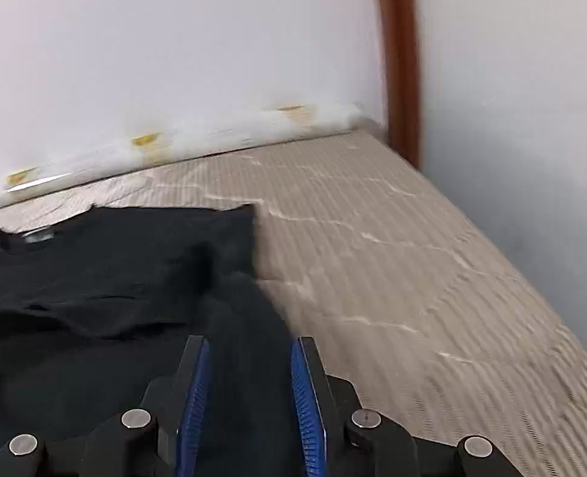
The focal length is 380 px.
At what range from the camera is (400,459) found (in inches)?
2.52

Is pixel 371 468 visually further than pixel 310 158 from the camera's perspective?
No

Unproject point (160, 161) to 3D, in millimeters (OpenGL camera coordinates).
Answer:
(-211, 125, -569)

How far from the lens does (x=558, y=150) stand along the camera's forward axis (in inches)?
14.33

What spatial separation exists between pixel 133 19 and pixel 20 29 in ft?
0.643

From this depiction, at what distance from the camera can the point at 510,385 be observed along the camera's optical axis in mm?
220

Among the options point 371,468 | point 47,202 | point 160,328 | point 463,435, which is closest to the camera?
point 371,468

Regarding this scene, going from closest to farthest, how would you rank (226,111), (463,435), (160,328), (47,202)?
1. (463,435)
2. (160,328)
3. (47,202)
4. (226,111)

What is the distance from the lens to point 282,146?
0.589 m

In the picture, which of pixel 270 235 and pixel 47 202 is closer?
pixel 270 235

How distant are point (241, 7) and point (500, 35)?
389mm

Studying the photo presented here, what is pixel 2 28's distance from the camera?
1.328 ft

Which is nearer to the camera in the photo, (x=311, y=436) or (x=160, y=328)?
(x=311, y=436)

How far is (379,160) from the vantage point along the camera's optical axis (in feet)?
1.724

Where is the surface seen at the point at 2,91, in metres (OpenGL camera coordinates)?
(-0.486, 0.261, -0.468)

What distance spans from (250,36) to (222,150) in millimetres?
199

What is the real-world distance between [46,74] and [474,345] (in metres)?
0.683

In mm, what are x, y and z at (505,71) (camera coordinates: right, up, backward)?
(284, 218, -405)

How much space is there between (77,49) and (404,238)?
0.555 meters

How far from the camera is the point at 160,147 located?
56.7 cm

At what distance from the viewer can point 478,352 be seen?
245 millimetres

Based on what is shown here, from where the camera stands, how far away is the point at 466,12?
0.426 m

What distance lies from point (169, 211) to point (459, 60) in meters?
0.471
